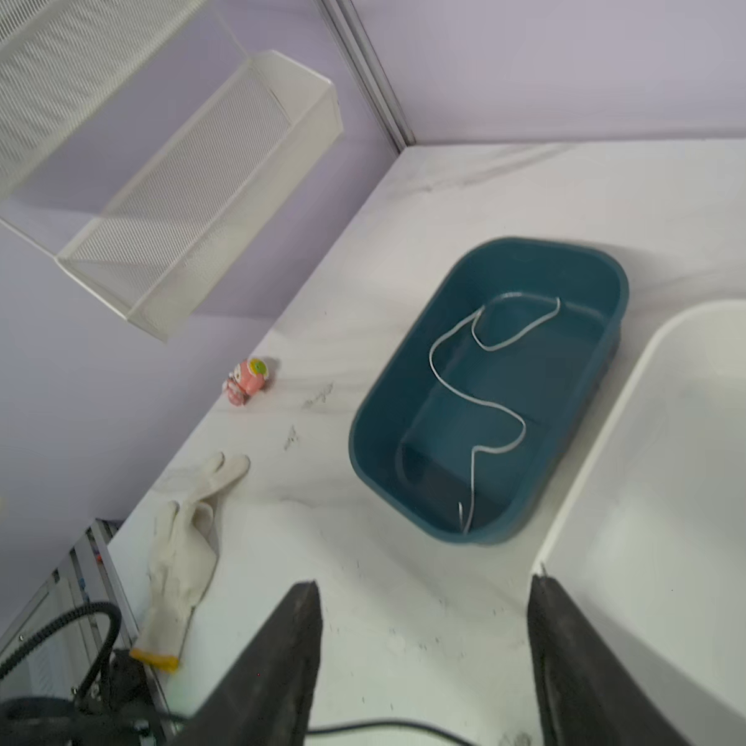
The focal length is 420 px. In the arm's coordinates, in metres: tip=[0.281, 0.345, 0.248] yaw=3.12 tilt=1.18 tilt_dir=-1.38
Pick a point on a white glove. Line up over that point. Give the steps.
White glove: pixel (184, 557)
Where the gripper would land: (588, 668)
Error right in the image ≈ -0.368 m
Error up in the image ≈ 0.098 m
Image right, in the arm's axes = (cos(yaw), sin(yaw)) = (cos(3.12), sin(3.12)) = (-1.000, 0.022)
Image up, in the arm's axes = (-sin(yaw), cos(yaw)) = (-0.022, -1.000)
Move = error right * image right + error up * image up = -0.368 * (-1.000, 0.022) + 0.098 * (-0.022, -1.000) = (0.366, -0.106) m
Goal = tip + move = (0.281, 0.345) + (0.366, -0.106) = (0.647, 0.239) m
Distance to move = sqrt(0.366^2 + (-0.106)^2) = 0.381 m
Lined up to begin with (within 0.02 m)? 0.381 >= 0.02, so no
